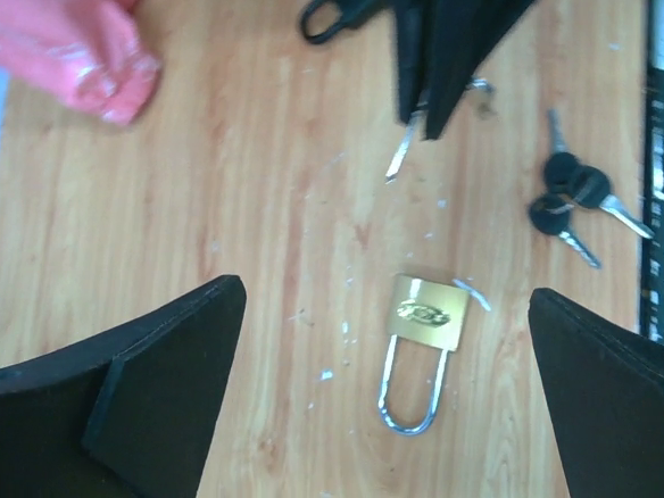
Query: By how much should the gripper move forward to bring its tips level with the black padlock @ x=334, y=11, in centimeters?
Result: 34.6 cm
Query: By how much should the gripper move forward to bring its tips level with the brass padlock @ x=429, y=314, in centimeters?
Result: 10.1 cm
Query: Lateral offset direction of the brass padlock @ x=429, y=314 relative to the TCP: left or right?
Result: right
